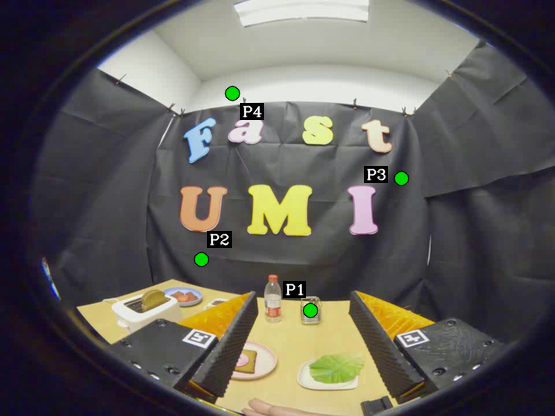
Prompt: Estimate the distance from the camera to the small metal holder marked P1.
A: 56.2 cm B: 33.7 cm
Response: A

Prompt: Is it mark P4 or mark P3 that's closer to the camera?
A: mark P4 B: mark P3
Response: B

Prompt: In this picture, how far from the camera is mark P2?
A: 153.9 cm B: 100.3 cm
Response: B

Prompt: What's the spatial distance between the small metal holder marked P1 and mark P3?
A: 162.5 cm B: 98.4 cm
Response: B

